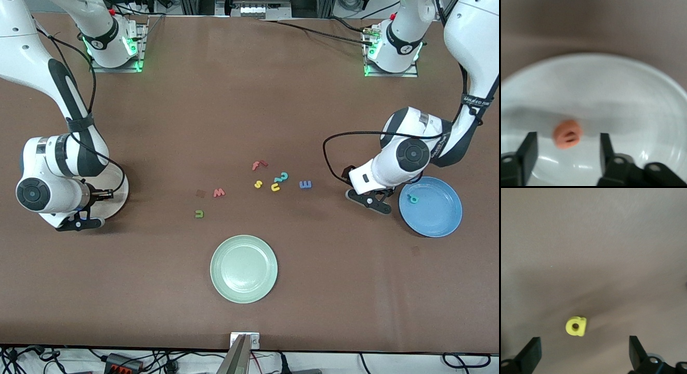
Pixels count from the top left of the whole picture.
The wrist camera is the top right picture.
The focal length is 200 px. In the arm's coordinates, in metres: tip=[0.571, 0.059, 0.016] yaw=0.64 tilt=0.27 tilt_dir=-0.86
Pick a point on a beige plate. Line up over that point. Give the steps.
Beige plate: pixel (662, 101)
Going straight down, the gripper lands at: (569, 138)
Gap right in the picture ≈ 0.078 m
Gap up in the picture ≈ 0.031 m
Picture right, in the arm's axes = (cos(yaw), sin(yaw)) = (cos(0.64), sin(0.64)) = (0.802, 0.597)
Picture up, in the arm's axes = (-sin(yaw), cos(yaw)) = (-0.597, 0.802)
Move = gap right × picture right + gap up × picture up = 0.078 × (0.802, 0.597) + 0.031 × (-0.597, 0.802) = (0.044, 0.071) m
Target = tip + move = (0.571, 0.059) + (0.044, 0.071) = (0.615, 0.130) m
Length of the move = √(0.044² + 0.071²) = 0.084 m
Lined up already (within 0.02 m)? 0.084 ≥ 0.02, so no
